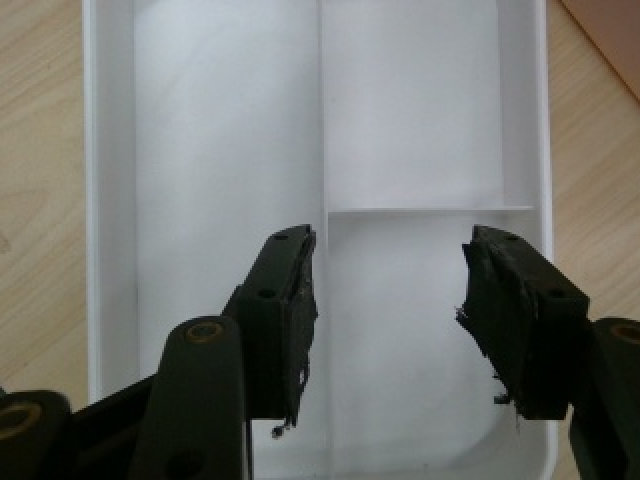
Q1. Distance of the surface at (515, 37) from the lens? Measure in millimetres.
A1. 174 mm

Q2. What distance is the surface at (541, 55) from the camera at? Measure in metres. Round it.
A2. 0.15 m

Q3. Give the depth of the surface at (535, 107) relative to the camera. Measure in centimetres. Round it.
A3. 15 cm

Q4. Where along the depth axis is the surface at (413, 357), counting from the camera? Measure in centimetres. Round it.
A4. 17 cm

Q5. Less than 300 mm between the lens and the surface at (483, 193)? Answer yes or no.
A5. Yes

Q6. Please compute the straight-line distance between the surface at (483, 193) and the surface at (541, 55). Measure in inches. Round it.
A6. 2 in

